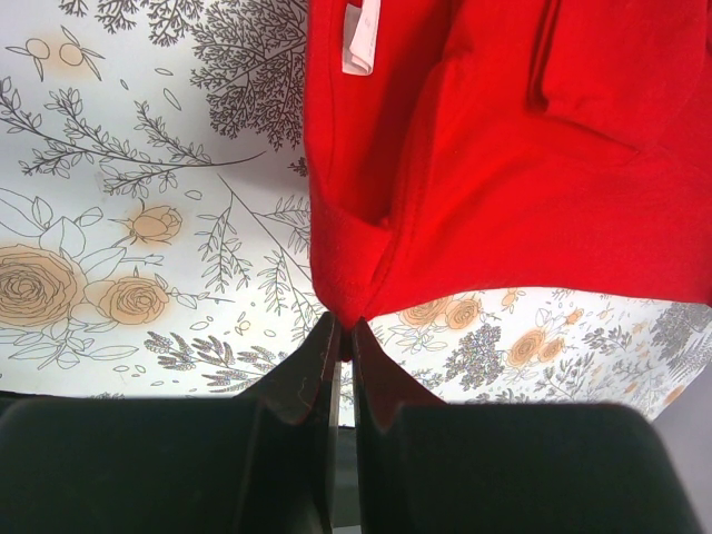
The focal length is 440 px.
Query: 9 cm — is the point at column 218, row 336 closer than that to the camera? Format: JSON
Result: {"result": false}
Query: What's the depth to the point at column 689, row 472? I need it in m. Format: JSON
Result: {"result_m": 0.678}
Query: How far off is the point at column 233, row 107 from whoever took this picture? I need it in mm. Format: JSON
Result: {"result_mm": 173}
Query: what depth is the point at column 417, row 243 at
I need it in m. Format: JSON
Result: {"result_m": 0.234}
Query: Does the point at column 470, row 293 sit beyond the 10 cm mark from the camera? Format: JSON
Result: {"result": true}
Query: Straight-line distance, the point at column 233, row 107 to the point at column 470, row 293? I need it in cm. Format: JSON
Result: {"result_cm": 20.1}
